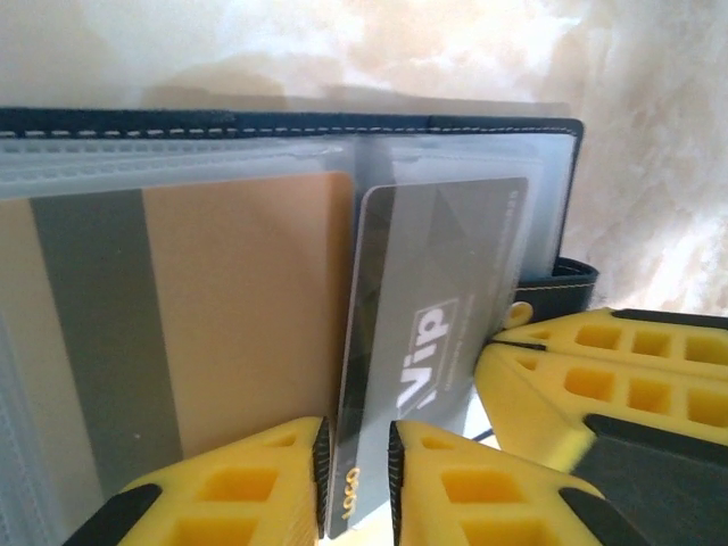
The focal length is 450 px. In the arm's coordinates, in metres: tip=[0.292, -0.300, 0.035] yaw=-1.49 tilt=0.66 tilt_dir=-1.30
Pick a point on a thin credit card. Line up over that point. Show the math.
Thin credit card: pixel (438, 245)
Spot straight below the gripper: (346, 427)
Gap right in the image ≈ 0.024 m
Gap up in the image ≈ 0.037 m
Image right, in the arm's axes = (cos(yaw), sin(yaw)) = (cos(-1.49), sin(-1.49)) = (0.081, -0.997)
Image up, in the arm's axes = (-sin(yaw), cos(yaw)) = (0.997, 0.081)
Move = gap right × image right + gap up × image up = 0.024 × (0.081, -0.997) + 0.037 × (0.997, 0.081) = (0.039, -0.021) m
New position = tip + move = (0.292, -0.300) + (0.039, -0.021) = (0.331, -0.321) m
Distance to move = √(0.039² + (-0.021)²) = 0.044 m
Lined up to begin with (within 0.02 m)? 0.044 ≥ 0.02, so no
